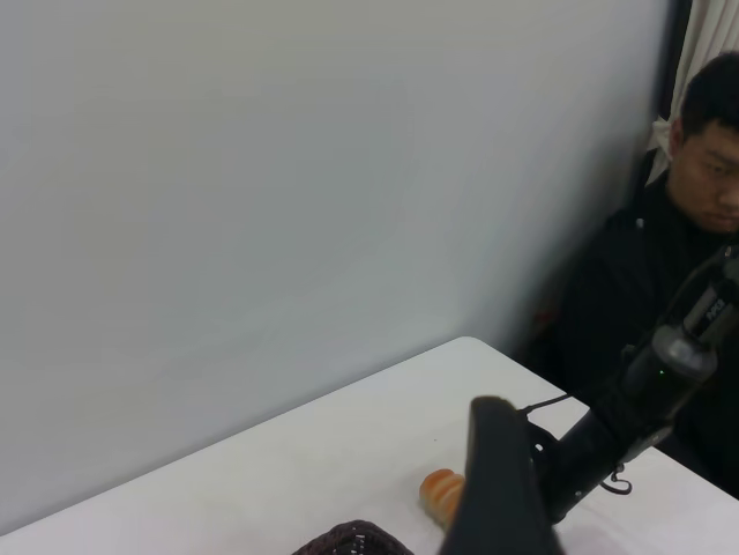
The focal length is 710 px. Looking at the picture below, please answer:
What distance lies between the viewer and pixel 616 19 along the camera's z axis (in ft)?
3.213

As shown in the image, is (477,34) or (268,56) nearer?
(268,56)

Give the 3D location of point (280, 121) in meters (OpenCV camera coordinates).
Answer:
(-0.097, -0.163, 0.704)

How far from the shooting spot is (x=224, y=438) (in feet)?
2.971

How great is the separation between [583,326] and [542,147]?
0.995 feet

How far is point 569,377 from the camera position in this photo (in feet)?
3.891

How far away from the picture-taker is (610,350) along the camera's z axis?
1.095m

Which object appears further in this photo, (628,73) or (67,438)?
(628,73)

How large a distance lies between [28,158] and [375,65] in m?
0.353

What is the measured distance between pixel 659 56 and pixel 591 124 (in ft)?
0.518

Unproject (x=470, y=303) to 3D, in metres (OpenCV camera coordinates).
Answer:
(0.147, 0.028, 1.114)

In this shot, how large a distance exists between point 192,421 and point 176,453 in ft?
0.156

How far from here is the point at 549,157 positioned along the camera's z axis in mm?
1045

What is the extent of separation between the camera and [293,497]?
0.839m

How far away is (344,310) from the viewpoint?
3.013 ft

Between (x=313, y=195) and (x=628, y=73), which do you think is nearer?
(x=313, y=195)

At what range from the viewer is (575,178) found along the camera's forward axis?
112.5 centimetres
